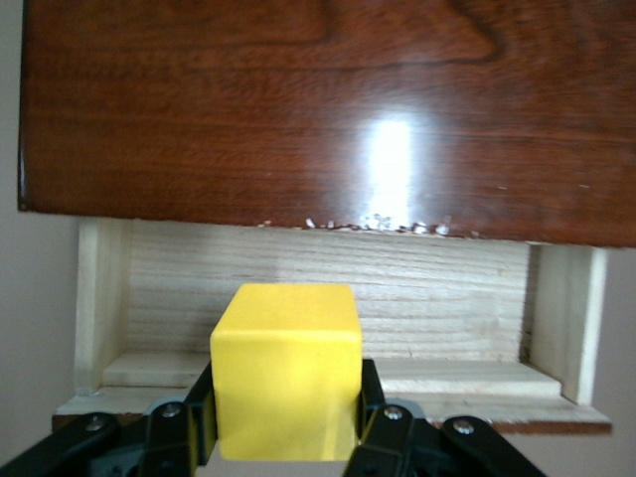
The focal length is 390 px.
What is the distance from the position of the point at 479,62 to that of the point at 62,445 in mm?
225

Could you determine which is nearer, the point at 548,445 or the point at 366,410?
the point at 366,410

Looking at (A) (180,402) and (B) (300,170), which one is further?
(B) (300,170)

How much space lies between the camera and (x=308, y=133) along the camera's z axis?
0.608 ft

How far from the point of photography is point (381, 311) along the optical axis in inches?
11.05

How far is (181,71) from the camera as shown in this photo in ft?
0.58

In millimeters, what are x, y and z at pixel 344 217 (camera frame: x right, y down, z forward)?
(12, -11, 189)

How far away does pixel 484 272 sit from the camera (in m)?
0.29

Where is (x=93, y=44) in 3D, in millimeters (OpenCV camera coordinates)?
(-103, -89, 173)

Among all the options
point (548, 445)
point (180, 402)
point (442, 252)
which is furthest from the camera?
point (548, 445)

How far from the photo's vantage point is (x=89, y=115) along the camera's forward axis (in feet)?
0.57

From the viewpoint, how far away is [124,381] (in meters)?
0.23

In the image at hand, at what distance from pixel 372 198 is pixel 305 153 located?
0.04 m

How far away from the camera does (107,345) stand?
0.24 metres

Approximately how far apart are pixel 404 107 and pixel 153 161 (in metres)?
0.12

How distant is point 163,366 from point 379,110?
0.666 ft

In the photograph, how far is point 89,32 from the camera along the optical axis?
0.17 metres
